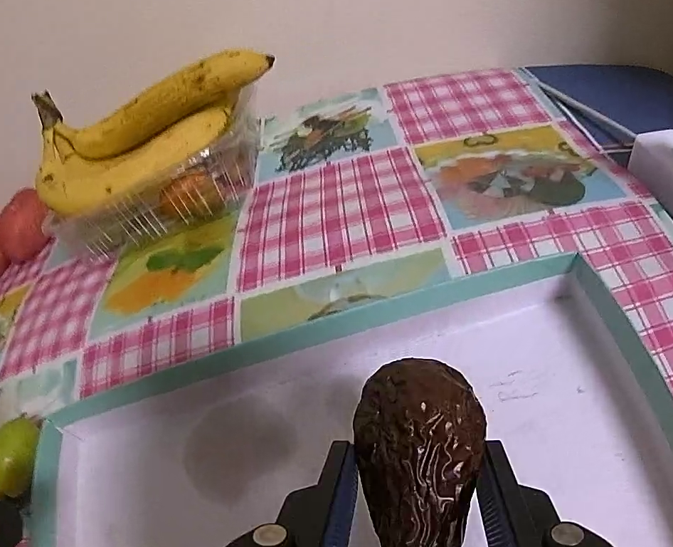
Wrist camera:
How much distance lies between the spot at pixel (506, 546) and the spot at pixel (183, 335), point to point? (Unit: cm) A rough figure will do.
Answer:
approx. 21 cm
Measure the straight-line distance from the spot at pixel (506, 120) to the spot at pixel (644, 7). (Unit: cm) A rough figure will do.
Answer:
approx. 26 cm
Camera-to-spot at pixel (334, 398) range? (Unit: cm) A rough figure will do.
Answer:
approx. 19 cm
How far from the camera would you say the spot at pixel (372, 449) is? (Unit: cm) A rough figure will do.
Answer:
approx. 10 cm
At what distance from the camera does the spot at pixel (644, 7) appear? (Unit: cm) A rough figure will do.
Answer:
approx. 32 cm
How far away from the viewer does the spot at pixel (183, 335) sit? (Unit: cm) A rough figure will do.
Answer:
approx. 24 cm
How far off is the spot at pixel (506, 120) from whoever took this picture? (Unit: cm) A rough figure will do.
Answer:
approx. 32 cm
